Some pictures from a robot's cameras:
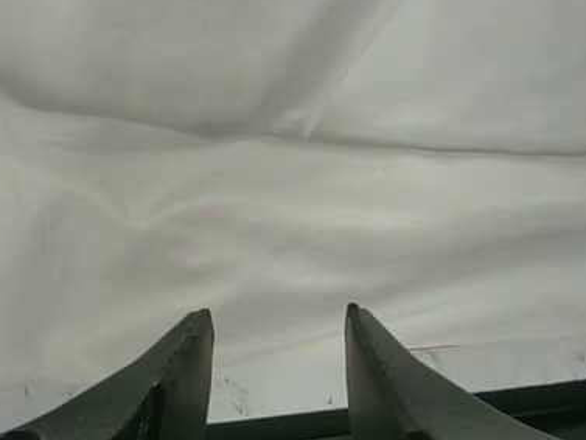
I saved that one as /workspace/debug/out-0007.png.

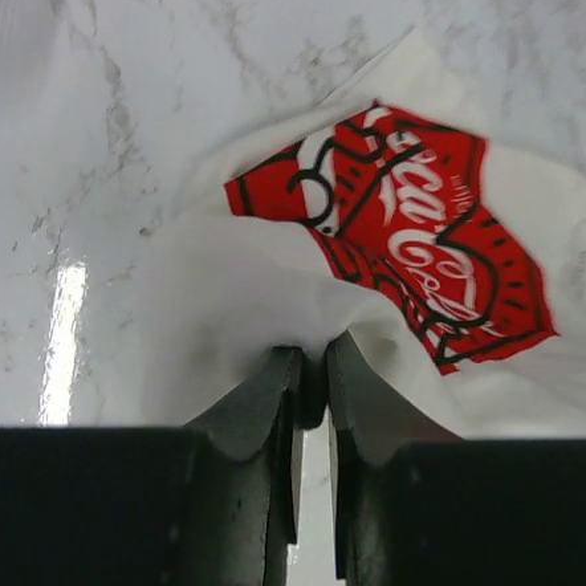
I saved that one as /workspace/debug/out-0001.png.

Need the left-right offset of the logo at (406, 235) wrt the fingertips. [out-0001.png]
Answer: Approximately 74 millimetres to the right.
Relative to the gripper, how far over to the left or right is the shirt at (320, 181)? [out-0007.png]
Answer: About 20 millimetres to the right.
